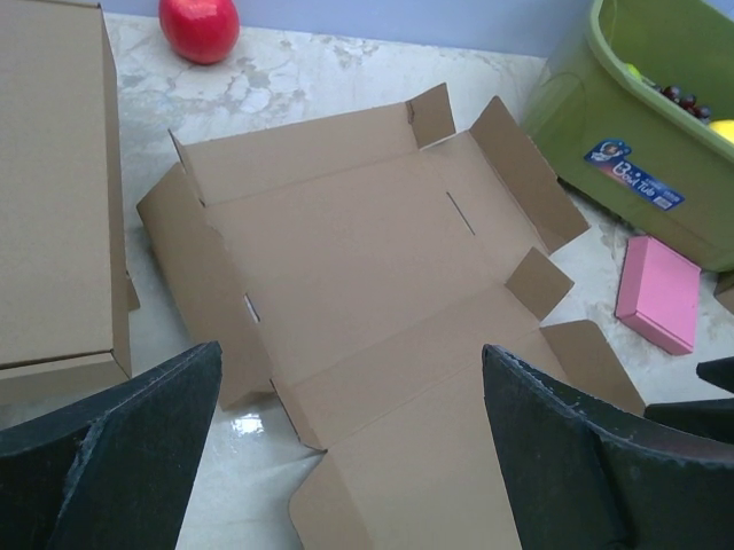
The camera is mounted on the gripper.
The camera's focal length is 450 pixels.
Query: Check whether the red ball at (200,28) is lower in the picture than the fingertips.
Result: No.
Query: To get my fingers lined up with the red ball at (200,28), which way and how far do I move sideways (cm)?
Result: My estimate is 15.9 centimeters left.
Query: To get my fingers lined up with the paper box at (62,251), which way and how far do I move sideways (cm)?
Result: My estimate is 15.8 centimeters left.
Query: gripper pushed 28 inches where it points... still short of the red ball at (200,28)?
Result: No
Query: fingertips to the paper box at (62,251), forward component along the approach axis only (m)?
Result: That'd be 0.089 meters.
